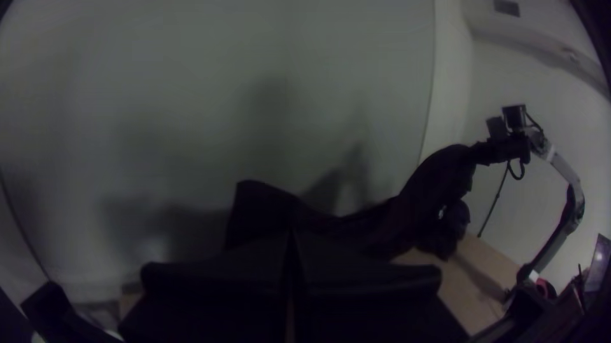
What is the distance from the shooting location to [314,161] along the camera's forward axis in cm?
73.3

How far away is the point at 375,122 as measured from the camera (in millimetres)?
819

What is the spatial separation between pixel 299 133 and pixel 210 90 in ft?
0.968

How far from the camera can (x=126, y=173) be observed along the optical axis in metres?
0.441

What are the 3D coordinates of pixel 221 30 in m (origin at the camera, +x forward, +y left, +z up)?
(0.426, 0.164, 0.349)

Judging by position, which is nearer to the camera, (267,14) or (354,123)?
(267,14)

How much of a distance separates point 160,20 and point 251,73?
10.89 inches

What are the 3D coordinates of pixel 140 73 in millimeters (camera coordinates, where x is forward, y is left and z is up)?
(373, 340, 233)

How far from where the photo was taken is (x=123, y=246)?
48.9 centimetres

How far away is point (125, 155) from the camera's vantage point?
16.69 inches

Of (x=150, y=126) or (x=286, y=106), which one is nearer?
(x=150, y=126)

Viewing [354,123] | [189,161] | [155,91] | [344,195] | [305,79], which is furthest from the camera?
[344,195]

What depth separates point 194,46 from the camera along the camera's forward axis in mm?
411

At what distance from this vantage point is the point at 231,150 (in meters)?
0.571

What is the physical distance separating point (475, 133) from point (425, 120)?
1.005 m

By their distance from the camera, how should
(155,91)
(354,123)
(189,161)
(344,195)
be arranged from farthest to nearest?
(344,195)
(354,123)
(189,161)
(155,91)

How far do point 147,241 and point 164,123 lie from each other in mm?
351

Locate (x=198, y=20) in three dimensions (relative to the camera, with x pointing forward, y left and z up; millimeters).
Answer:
(386, 213, 363)

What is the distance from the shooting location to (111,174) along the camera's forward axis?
0.417 meters

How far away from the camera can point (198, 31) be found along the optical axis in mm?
399

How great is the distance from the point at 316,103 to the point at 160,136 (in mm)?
453

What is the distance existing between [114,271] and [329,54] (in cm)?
97.9

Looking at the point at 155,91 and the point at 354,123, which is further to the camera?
the point at 354,123
